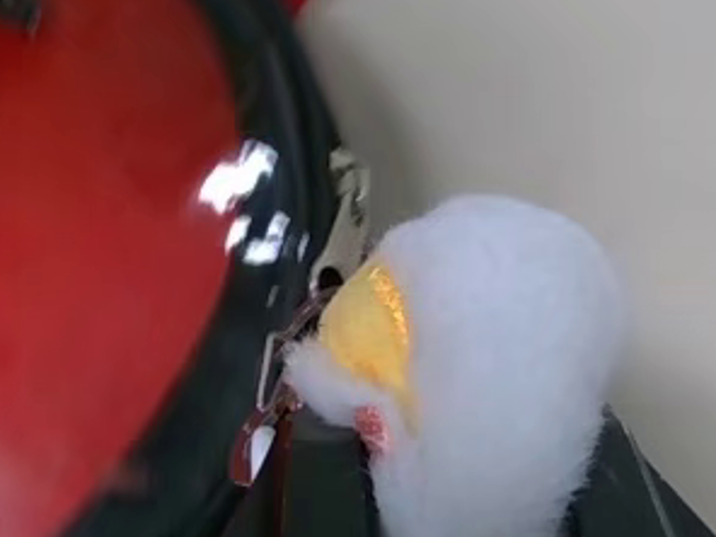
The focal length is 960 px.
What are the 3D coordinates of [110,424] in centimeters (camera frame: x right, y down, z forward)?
(-3.8, 2.4, 14.6)

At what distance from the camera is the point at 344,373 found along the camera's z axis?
0.258ft

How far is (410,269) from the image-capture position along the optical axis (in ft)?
0.259

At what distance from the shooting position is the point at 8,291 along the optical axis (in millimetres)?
153

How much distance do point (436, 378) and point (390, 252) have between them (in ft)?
0.049

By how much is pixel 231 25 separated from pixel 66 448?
80 mm

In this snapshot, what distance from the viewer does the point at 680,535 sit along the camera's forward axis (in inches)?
2.60

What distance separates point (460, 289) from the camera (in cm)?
7.5

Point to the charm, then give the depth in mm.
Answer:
(484, 397), 70 mm

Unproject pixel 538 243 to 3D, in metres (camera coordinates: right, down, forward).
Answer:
(0.014, -0.002, 0.077)

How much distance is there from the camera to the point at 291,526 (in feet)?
0.213

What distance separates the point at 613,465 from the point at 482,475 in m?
0.011

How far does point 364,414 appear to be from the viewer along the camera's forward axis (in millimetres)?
75

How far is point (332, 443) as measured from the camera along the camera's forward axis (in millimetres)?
74
